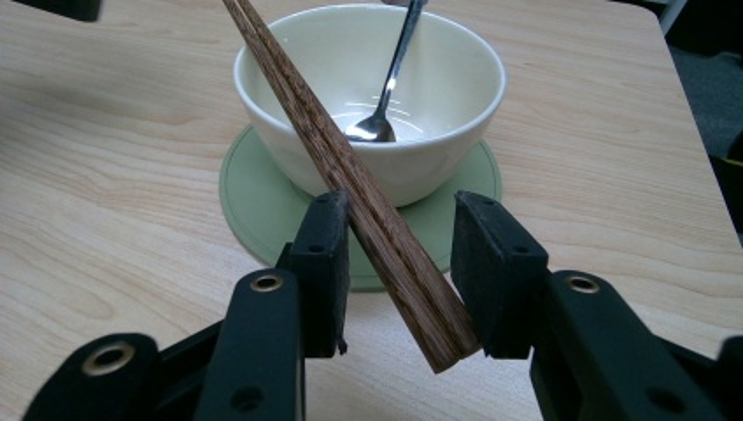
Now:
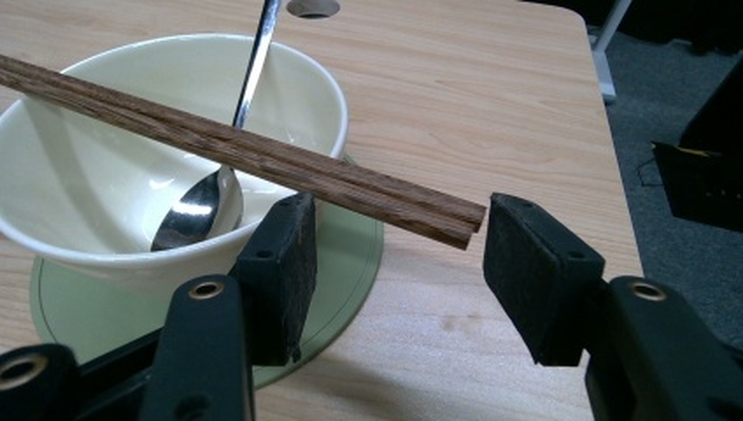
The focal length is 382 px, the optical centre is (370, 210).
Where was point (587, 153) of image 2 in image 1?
[671, 127]
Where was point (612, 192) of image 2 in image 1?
[697, 159]
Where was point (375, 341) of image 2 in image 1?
hidden
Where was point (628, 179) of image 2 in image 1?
hidden
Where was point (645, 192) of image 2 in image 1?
hidden
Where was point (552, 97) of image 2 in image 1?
[633, 80]
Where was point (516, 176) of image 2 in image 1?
[607, 142]
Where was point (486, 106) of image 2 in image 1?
[573, 85]
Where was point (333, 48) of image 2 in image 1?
hidden
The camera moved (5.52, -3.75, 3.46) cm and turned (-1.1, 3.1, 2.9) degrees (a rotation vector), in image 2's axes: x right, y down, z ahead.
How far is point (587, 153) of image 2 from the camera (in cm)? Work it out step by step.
Match in image 1: (671, 127)
Lens distortion: small
Corrected for the turn = (671, 127) rotated by (1.1, -3.1, -2.9) degrees = (636, 109)
Shift in x = 636 - 587 = 49 px
Pixels from centre = 636 - 370 = 266 px
Depth = (focal length · move right - pixels from centre · move ahead) / shift = (382 · 5.52 - 266 · 3.46) / 49 = (2108.64 - 920.36) / 49 = 1188.28 / 49 = 24.3 cm
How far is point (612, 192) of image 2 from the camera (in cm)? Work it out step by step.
Match in image 1: (697, 159)
Lens distortion: small
Corrected for the turn = (697, 159) rotated by (1.1, -3.1, -2.9) degrees = (661, 139)
Shift in y = 139 - 192 = -53 px
Pixels from centre = 139 - 210 = -71 px
Depth = (focal length · move down - pixels from centre · move ahead) / shift = (382 · (-3.75) - (-71) · 3.46) / (-53) = (-1432.5 - (-245.66)) / (-53) = -1186.84 / (-53) = 22.4 cm
